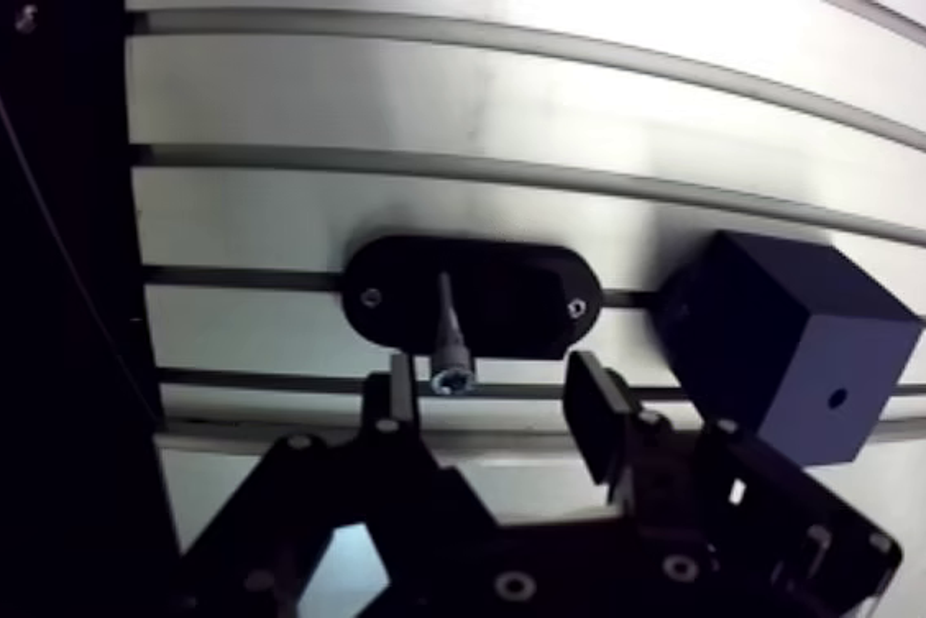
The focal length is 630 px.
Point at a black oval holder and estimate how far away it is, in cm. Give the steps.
Position in the image: (511, 296)
Opposite edges: (340, 290), (602, 304)
Size in the image = √((602 − 340)² + (304 − 290)²) = 262 px
Actual size ≈ 10.5 cm
Distance from the camera = focal length × actual size / size in the image = 630 × 10.5 / 262 = 25.2 cm
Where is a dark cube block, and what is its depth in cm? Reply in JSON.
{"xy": [785, 336], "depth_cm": 19.2}
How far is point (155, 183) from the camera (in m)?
0.223
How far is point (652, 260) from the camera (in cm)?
24.6
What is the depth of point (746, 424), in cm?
21.2
